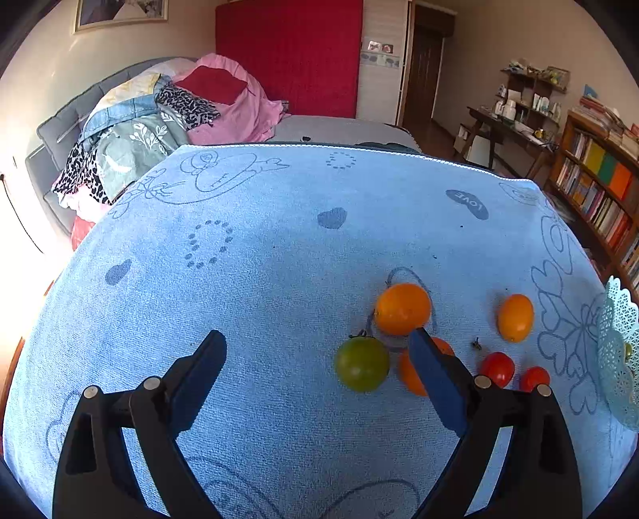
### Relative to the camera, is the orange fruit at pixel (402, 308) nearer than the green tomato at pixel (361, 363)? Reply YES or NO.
NO

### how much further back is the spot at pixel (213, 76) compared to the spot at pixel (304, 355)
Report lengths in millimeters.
Depth difference is 1056 mm.

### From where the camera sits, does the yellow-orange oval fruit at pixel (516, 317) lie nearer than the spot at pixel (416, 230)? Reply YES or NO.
YES

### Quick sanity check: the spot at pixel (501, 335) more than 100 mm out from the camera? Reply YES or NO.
YES

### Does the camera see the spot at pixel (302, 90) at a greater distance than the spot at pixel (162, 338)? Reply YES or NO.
YES

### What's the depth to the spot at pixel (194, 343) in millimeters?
153 mm, roughly.

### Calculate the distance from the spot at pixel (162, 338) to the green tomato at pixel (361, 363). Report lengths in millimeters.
I'd say 142 mm.

